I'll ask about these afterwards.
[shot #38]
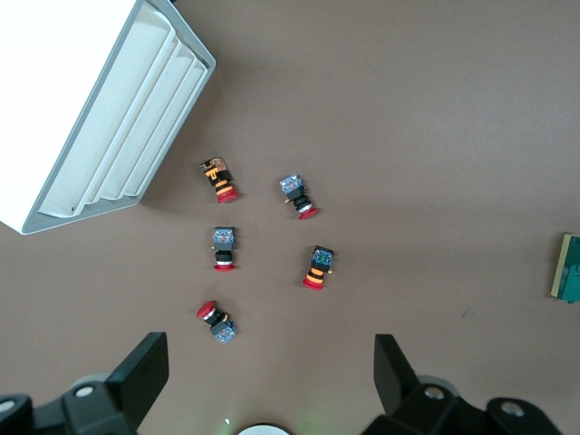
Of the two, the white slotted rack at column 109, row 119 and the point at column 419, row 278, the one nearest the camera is the white slotted rack at column 109, row 119.
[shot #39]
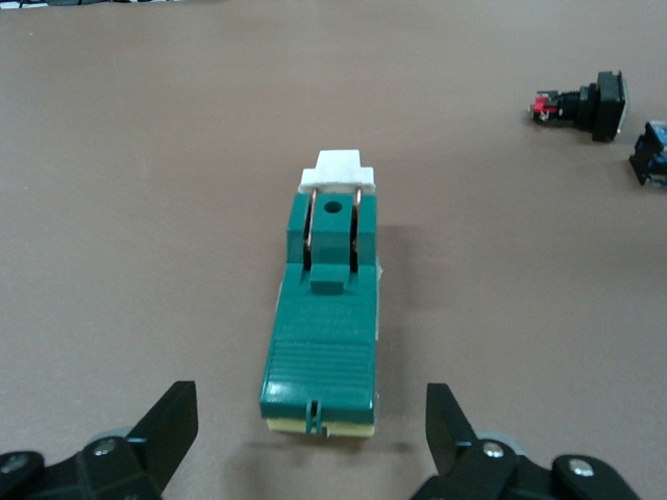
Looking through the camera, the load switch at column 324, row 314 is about 17.2 centimetres away.
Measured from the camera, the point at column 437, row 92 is 37.2 centimetres away.
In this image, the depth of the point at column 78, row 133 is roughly 34.7 centimetres.
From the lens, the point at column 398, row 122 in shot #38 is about 61.7 centimetres away.
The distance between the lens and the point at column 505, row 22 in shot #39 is 49.0 centimetres.
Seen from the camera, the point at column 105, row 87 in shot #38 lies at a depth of 35.7 centimetres.
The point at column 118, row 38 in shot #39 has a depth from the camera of 51.2 centimetres.
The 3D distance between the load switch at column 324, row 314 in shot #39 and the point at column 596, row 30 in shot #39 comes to 50.3 centimetres.
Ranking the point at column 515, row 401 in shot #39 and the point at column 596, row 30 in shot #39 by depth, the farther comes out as the point at column 596, row 30 in shot #39.
